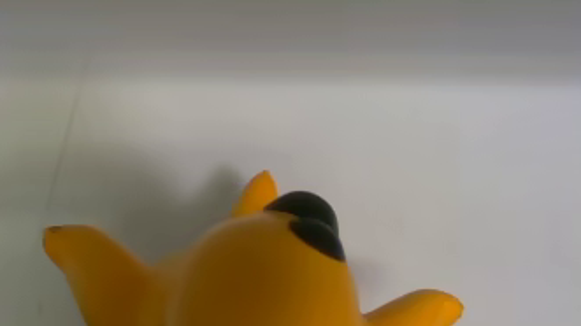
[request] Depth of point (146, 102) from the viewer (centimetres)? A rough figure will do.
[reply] 26 centimetres.
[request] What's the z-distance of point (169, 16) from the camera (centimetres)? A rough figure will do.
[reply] Maybe 29 centimetres.
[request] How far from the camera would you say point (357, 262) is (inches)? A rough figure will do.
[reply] I'd estimate 9 inches.
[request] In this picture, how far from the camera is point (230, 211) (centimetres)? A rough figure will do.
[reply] That's 23 centimetres.
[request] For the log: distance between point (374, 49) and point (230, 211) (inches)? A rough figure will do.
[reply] The distance is about 4 inches.
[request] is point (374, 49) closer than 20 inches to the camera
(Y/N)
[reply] Y
